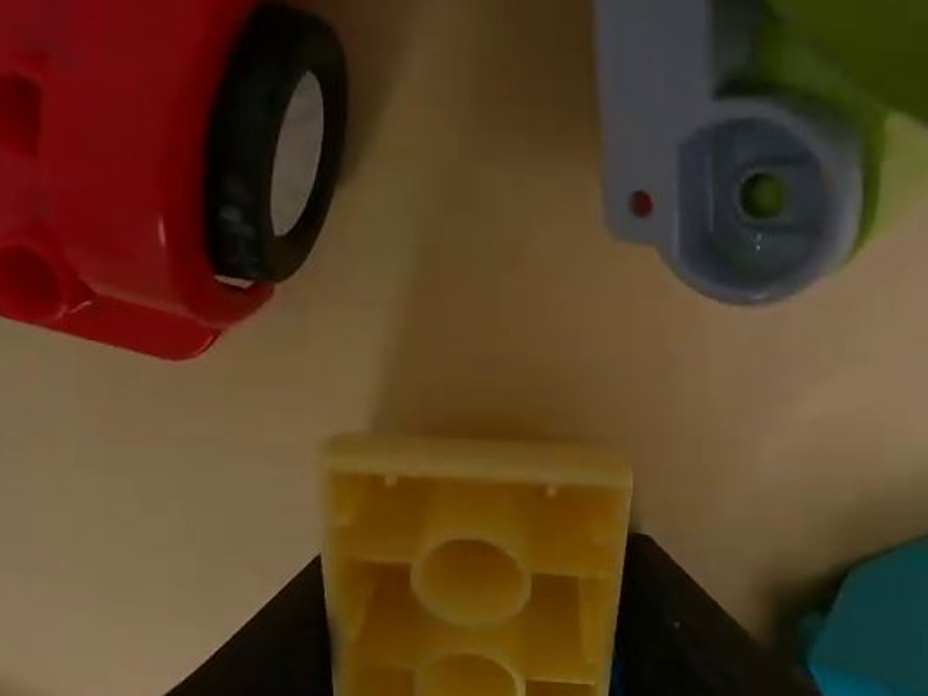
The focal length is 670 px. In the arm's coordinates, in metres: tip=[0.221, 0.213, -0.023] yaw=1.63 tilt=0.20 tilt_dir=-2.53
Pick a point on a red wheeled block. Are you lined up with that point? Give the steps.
Red wheeled block: pixel (110, 138)
Where the gripper would land: (489, 576)
Error right in the picture ~ -0.026 m
Error up in the picture ~ 0.060 m
Picture right, in the arm's axes = (cos(yaw), sin(yaw)) = (cos(1.63), sin(1.63)) = (-0.059, 0.998)
Picture up, in the arm's axes = (-sin(yaw), cos(yaw)) = (-0.998, -0.059)
Move = error right * picture right + error up * picture up = -0.026 * (-0.059, 0.998) + 0.060 * (-0.998, -0.059) = (-0.058, -0.029) m
New position = tip + move = (0.221, 0.213) + (-0.058, -0.029) = (0.163, 0.184) m
Distance to move = sqrt((-0.058)**2 + (-0.029)**2) = 0.065 m
Lined up (within 0.02 m)? 0.065 >= 0.02, so no
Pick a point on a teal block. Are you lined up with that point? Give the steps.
Teal block: pixel (927, 628)
Where the gripper would land: (489, 576)
Error right in the picture ~ 0.054 m
Error up in the picture ~ 0.002 m
Picture right, in the arm's axes = (cos(yaw), sin(yaw)) = (cos(1.63), sin(1.63)) = (-0.059, 0.998)
Picture up, in the arm's axes = (-sin(yaw), cos(yaw)) = (-0.998, -0.059)
Move = error right * picture right + error up * picture up = 0.054 * (-0.059, 0.998) + 0.002 * (-0.998, -0.059) = (-0.005, 0.054) m
New position = tip + move = (0.221, 0.213) + (-0.005, 0.054) = (0.216, 0.267) m
Distance to move = sqrt((-0.005)**2 + 0.054**2) = 0.054 m
Lined up (within 0.02 m)? 0.054 >= 0.02, so no
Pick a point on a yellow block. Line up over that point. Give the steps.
Yellow block: pixel (475, 593)
Where the gripper would land: (489, 576)
Error right in the picture ~ 0.001 m
Error up in the picture ~ 0.010 m (measured in the arm's xy plane; from this camera angle, the point appears below the landing spot)
Picture right, in the arm's axes = (cos(yaw), sin(yaw)) = (cos(1.63), sin(1.63)) = (-0.059, 0.998)
Picture up, in the arm's axes = (-sin(yaw), cos(yaw)) = (-0.998, -0.059)
Move = error right * picture right + error up * picture up = 0.001 * (-0.059, 0.998) + 0.010 * (-0.998, -0.059) = (-0.010, 0.000) m
New position = tip + move = (0.221, 0.213) + (-0.010, 0.000) = (0.211, 0.213) m
Distance to move = sqrt((-0.010)**2 + 0.000**2) = 0.010 m
Lined up to begin with (within 0.02 m)? 0.010 < 0.02, so yes
